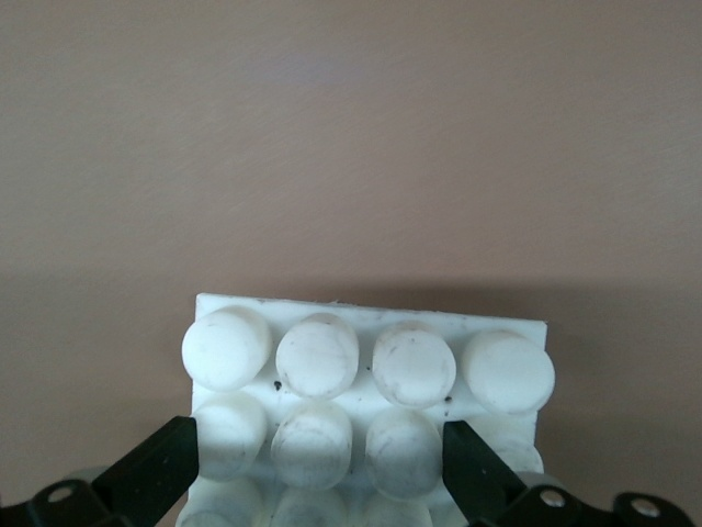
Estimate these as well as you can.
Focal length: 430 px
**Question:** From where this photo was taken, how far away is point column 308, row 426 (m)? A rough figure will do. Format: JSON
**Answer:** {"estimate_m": 0.13}

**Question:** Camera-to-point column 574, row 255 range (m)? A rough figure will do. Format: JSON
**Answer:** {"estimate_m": 0.16}

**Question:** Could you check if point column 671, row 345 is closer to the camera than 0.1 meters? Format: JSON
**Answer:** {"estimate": false}

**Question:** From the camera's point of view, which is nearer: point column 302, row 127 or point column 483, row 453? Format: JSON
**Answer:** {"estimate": "point column 483, row 453"}

